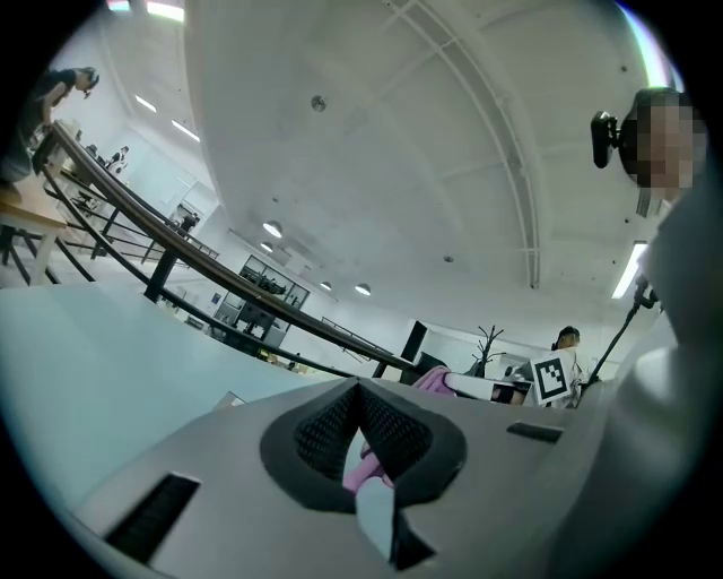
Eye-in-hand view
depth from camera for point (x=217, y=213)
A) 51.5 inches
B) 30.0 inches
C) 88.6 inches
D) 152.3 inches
D) 152.3 inches

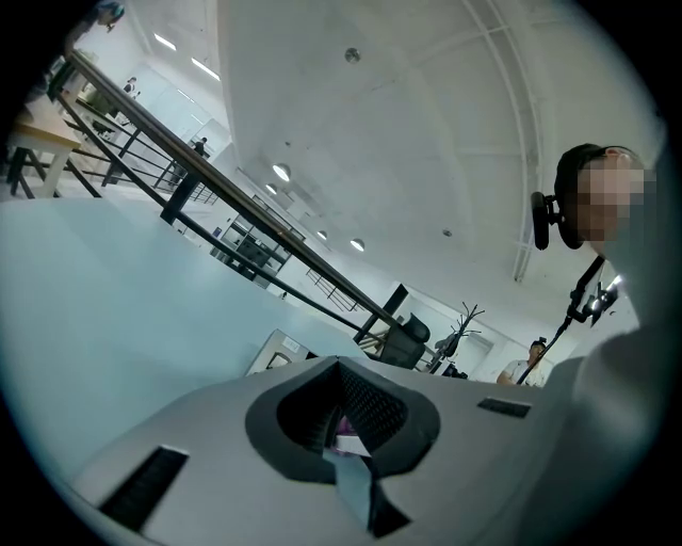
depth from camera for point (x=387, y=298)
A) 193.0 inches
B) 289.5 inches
A) 193.0 inches

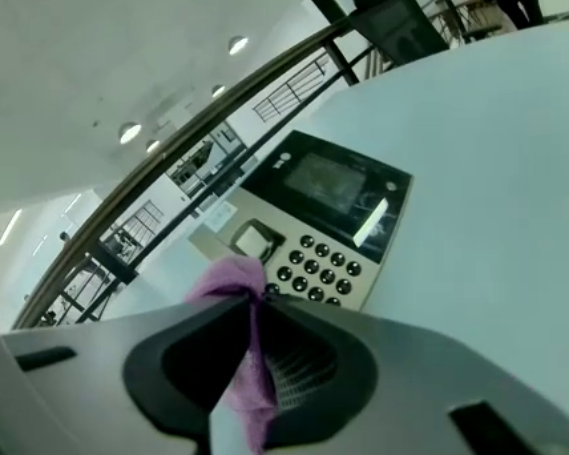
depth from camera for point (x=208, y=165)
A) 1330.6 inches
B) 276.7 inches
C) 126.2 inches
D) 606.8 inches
B) 276.7 inches

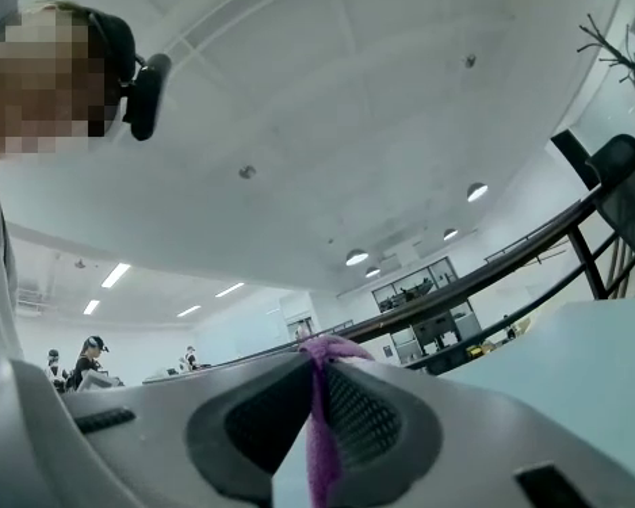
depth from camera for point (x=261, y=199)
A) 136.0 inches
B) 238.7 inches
A) 136.0 inches

